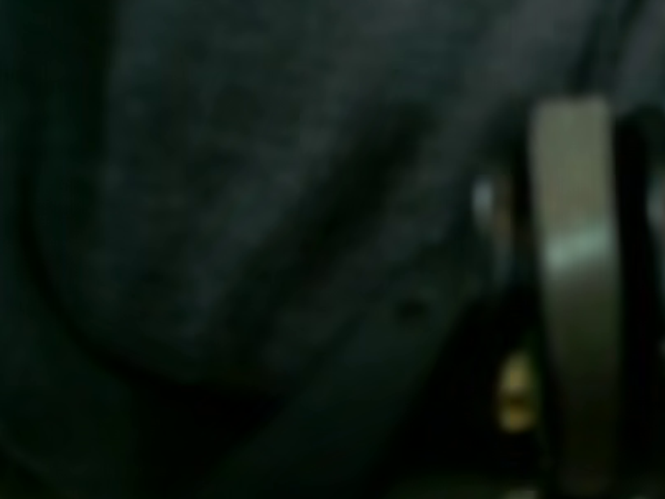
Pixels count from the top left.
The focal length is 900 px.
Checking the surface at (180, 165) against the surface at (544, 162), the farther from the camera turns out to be the surface at (180, 165).
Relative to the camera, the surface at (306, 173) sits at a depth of 12.6 centimeters.
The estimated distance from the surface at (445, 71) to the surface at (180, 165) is 4.6 centimeters.
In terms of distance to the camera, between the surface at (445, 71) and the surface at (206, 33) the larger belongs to the surface at (206, 33).
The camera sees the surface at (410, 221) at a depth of 11.9 centimeters.
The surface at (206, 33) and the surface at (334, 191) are 3.4 centimeters apart.
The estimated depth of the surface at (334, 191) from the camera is 12.4 centimeters.
